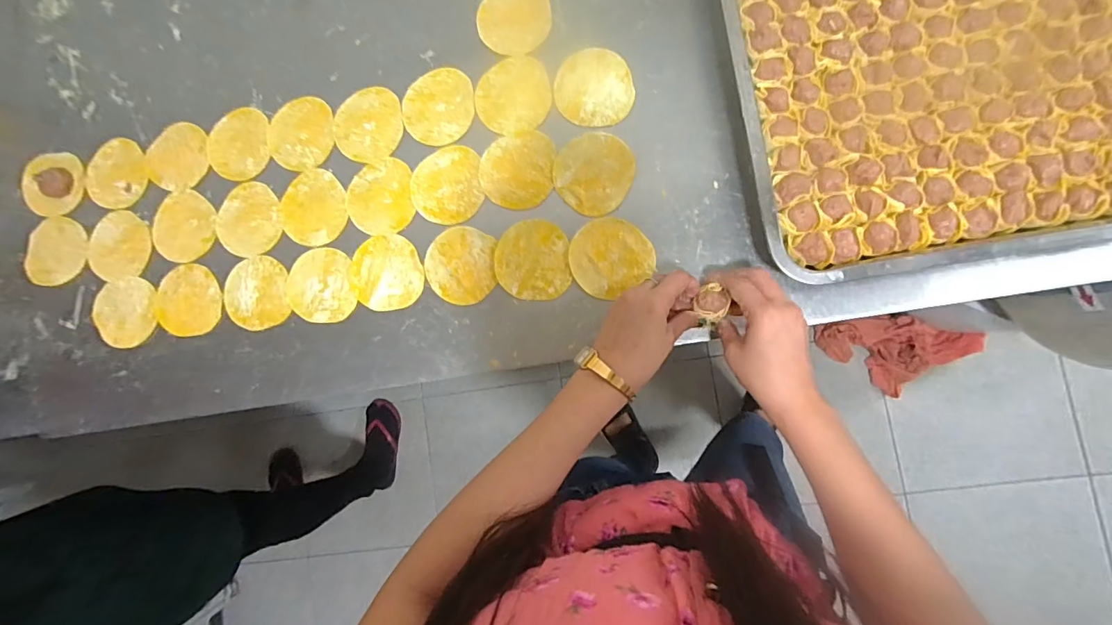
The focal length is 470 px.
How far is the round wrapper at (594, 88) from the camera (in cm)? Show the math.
Edge pixels: (553, 89), (635, 89)
True span ≈ 8.6 cm
Span in pixels = 635 - 553 = 82 px
Depth = focal length * true span / span in pixels = 470 * 8.6 / 82 = 49.3 cm
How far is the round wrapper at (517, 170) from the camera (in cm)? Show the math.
Edge pixels: (517, 132), (517, 210)
True span ≈ 8.2 cm
Span in pixels = 210 - 132 = 78 px
Depth = focal length * true span / span in pixels = 470 * 8.2 / 78 = 49.4 cm
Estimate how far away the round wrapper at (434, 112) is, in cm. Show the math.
Edge pixels: (438, 68), (438, 147)
True span ≈ 8.7 cm
Span in pixels = 147 - 68 = 79 px
Depth = focal length * true span / span in pixels = 470 * 8.7 / 79 = 51.8 cm
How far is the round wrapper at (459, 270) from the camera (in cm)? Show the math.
Edge pixels: (459, 225), (459, 305)
True span ≈ 8.5 cm
Span in pixels = 305 - 225 = 80 px
Depth = focal length * true span / span in pixels = 470 * 8.5 / 80 = 49.9 cm
